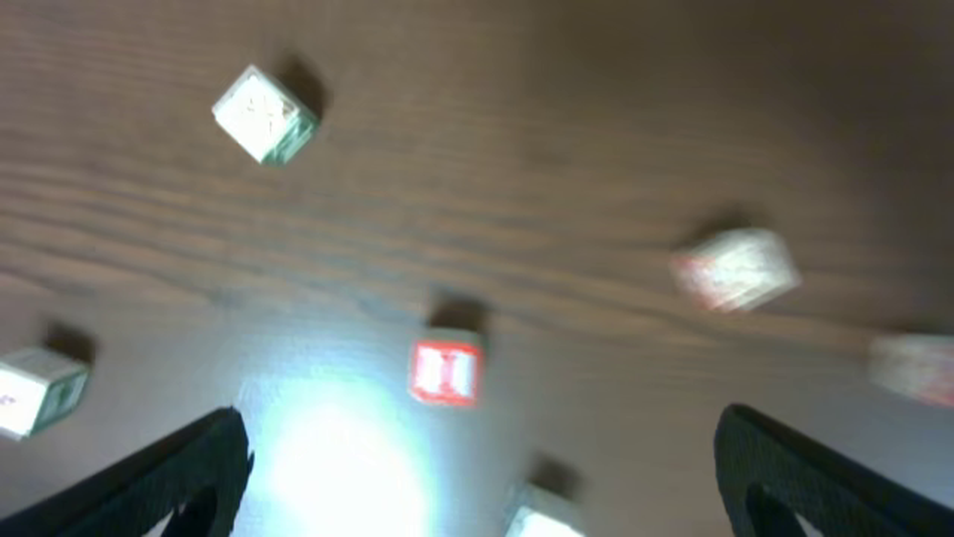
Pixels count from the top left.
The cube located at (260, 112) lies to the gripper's left.
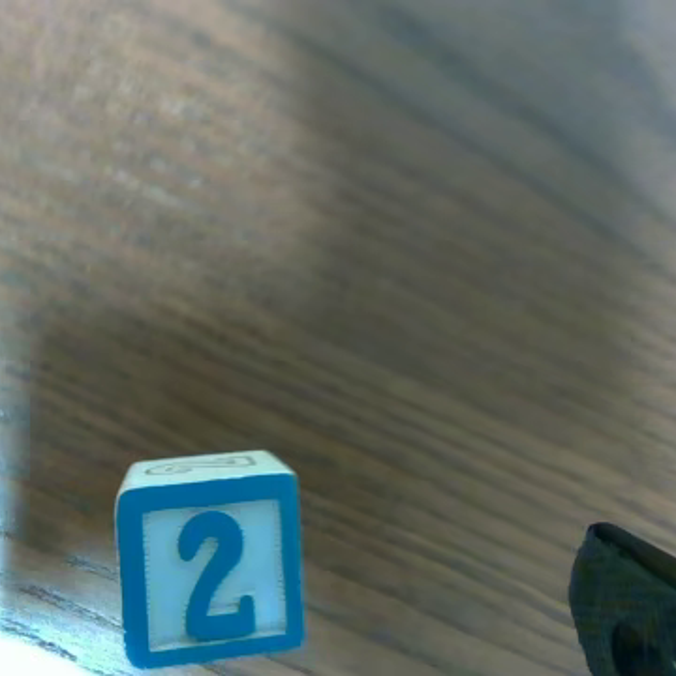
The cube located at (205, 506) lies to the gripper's left.
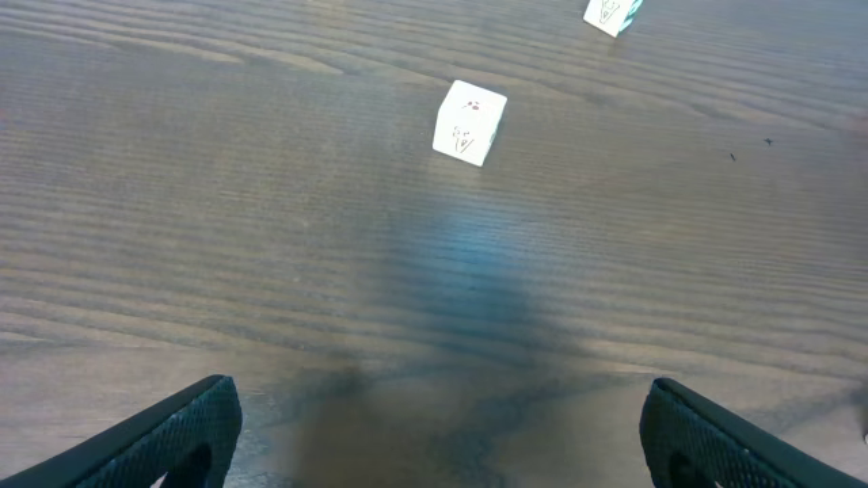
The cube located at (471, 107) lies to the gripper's right.
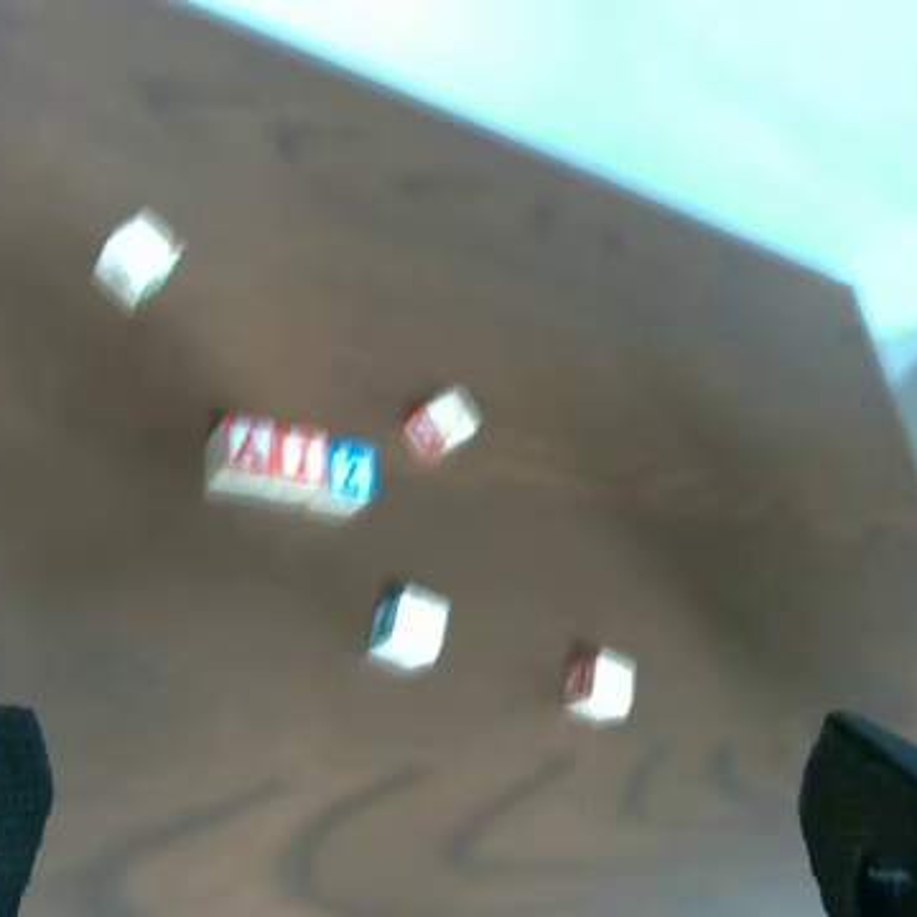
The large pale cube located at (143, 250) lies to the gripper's left.
